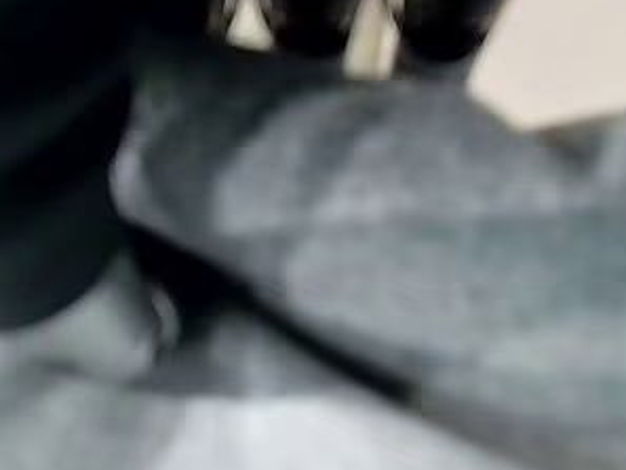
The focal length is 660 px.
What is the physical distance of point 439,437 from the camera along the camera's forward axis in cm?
9.0

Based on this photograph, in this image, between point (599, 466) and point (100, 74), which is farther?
point (599, 466)

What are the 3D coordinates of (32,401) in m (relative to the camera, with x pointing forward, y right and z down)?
(0.098, -0.043, 0.026)

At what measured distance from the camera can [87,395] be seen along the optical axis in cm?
10.0

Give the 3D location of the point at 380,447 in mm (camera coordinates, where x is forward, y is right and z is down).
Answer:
(90, 9, 29)

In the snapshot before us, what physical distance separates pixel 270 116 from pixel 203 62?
1.3 cm

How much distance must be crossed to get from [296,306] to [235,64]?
1.38 inches

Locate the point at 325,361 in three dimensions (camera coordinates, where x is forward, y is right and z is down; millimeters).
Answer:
(99, 2, 19)

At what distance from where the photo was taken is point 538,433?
0.089 m

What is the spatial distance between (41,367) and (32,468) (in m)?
0.015

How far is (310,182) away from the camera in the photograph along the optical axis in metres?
0.088

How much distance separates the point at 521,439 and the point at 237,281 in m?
0.045

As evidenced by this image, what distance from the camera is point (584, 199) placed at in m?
0.086

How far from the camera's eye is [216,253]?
0.095m

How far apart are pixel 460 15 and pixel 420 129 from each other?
2.5 cm

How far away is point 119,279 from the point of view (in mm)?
87

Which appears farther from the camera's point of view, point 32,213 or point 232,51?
point 232,51

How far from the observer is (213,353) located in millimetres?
103

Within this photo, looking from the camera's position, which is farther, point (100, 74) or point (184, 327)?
point (184, 327)

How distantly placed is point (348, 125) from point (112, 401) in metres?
0.055

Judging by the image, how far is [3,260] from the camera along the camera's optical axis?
0.071 meters
